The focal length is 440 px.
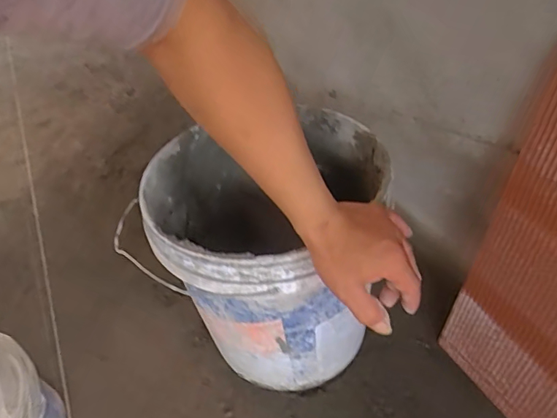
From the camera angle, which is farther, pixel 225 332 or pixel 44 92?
pixel 44 92

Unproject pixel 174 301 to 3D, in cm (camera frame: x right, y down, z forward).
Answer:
(-19.9, 17.8, 85.8)

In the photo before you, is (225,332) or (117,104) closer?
(225,332)

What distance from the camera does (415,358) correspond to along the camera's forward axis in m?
0.712

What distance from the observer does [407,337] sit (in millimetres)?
735

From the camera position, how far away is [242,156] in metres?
0.377

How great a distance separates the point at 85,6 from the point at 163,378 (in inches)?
25.65

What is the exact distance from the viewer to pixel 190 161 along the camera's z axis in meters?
0.661

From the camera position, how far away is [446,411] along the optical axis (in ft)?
2.114

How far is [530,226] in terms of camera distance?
1.681 ft

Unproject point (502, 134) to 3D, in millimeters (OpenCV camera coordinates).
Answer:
(286, -96, 560)

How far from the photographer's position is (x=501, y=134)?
56.2 centimetres

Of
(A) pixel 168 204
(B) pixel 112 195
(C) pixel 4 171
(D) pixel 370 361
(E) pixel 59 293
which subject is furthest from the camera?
(C) pixel 4 171

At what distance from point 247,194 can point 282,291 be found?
0.912 ft

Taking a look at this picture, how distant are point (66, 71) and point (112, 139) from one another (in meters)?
0.592

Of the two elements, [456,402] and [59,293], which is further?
[59,293]

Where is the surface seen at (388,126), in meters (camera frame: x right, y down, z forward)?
(0.198, -0.148, 0.793)

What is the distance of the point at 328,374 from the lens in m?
0.676

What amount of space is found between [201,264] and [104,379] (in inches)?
16.54

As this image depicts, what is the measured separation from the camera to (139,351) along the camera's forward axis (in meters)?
0.792

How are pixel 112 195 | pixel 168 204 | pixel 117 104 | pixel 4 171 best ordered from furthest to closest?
pixel 117 104
pixel 4 171
pixel 112 195
pixel 168 204

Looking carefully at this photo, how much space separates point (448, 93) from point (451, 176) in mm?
125

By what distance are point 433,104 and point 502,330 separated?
34.0 centimetres
